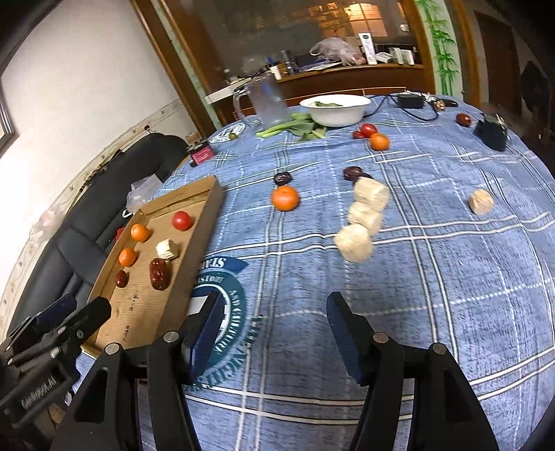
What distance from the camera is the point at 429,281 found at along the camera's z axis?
143 mm

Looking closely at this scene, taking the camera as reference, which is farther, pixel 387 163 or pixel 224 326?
pixel 387 163

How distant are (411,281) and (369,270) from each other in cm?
4.0

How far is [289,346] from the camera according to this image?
152mm

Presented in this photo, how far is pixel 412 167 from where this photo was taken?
0.779 feet

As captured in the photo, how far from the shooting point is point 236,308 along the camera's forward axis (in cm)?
19.4

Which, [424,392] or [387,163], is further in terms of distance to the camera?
[387,163]

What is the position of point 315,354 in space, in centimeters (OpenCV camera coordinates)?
(3.1, 8.6, 14.1)

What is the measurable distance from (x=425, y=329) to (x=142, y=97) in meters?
1.85

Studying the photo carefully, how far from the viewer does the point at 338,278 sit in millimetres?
178

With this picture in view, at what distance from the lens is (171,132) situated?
1363 millimetres

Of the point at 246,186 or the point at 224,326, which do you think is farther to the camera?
the point at 246,186

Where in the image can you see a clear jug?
(265, 101)

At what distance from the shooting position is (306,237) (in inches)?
8.75

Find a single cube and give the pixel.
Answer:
(481, 202)

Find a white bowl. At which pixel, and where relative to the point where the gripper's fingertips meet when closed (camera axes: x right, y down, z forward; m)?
[335, 109], offset (0.116, -0.283, 0.209)

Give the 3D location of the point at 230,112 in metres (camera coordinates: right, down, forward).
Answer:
(-0.274, -0.796, 1.151)

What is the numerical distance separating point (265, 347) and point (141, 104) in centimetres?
173.8

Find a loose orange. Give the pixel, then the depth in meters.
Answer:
(285, 198), 0.252 meters

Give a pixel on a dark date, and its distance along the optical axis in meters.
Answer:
(283, 179), 0.301 meters

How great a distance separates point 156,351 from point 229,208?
0.27 metres

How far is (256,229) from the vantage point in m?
0.25
